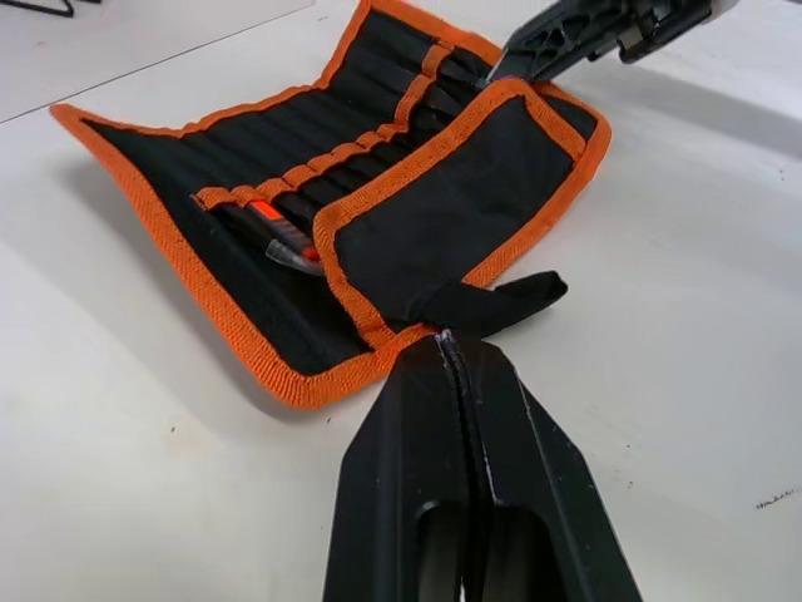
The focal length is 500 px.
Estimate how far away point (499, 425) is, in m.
0.07
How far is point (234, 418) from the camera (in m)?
0.14
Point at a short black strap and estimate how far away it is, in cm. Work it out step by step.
Position in the image: (466, 307)
Edges: (406, 316), (558, 299)
Apparent size = sqrt((558 - 406)**2 + (316 - 299)**2) = 153 px
Actual size ~ 5.6 cm
Depth = focal length * actual size / apparent size = 500 * 5.6 / 153 = 18.3 cm
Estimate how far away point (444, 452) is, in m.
0.06
